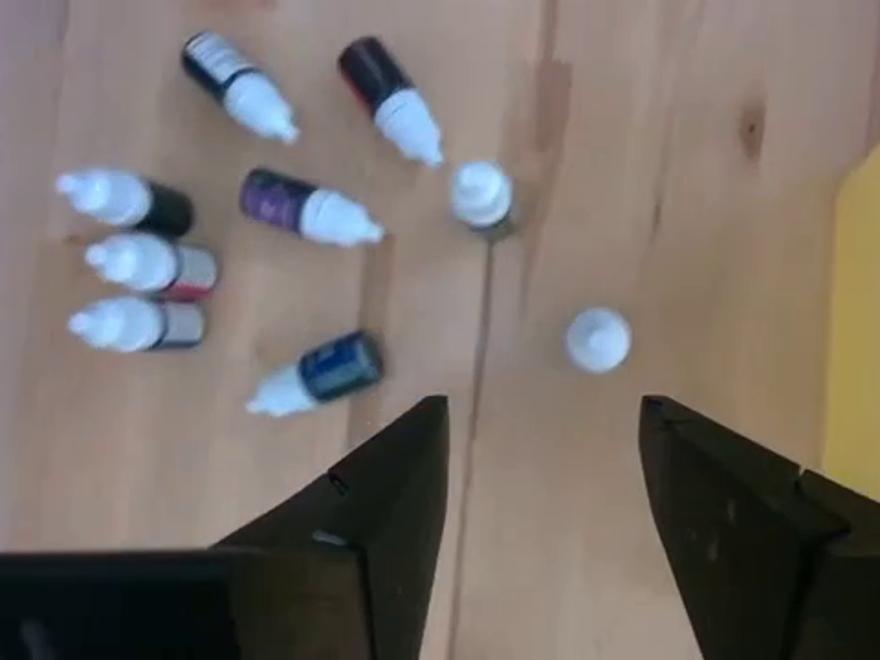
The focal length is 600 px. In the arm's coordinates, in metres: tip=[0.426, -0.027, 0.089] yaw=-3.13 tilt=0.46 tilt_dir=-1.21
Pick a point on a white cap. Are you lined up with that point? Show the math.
White cap: at (598, 340)
Going straight down, the gripper lands at: (576, 401)
Error right in the image ≈ 0.008 m
Error up in the image ≈ 0.018 m
Image right, in the arm's axes = (cos(yaw), sin(yaw)) = (cos(-3.13), sin(-3.13)) = (-1.000, -0.012)
Image up, in the arm's axes = (-sin(yaw), cos(yaw)) = (0.012, -1.000)
Move = error right × image right + error up × image up = 0.008 × (-1.000, -0.012) + 0.018 × (0.012, -1.000) = (-0.008, -0.018) m
New position = tip + move = (0.426, -0.027) + (-0.008, -0.018) = (0.418, -0.045) m
Distance to move = √((-0.008)² + (-0.018)²) = 0.01970 m
Lined up (within 0.02 m)? 0.01970 < 0.02, so yes
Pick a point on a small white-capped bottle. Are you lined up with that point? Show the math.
Small white-capped bottle: at (288, 202)
Going straight down, the gripper lands at: (576, 401)
Error right in the image ≈ -0.093 m
Error up in the image ≈ 0.066 m
Image right, in the arm's axes = (cos(yaw), sin(yaw)) = (cos(-3.13), sin(-3.13)) = (-1.000, -0.012)
Image up, in the arm's axes = (-sin(yaw), cos(yaw)) = (0.012, -1.000)
Move = error right × image right + error up × image up = -0.093 × (-1.000, -0.012) + 0.066 × (0.012, -1.000) = (0.094, -0.065) m
New position = tip + move = (0.426, -0.027) + (0.094, -0.065) = (0.520, -0.092) m
Distance to move = √(0.094² + (-0.065)²) = 0.114 m
Lined up (within 0.02 m)? 0.114 ≥ 0.02, so no
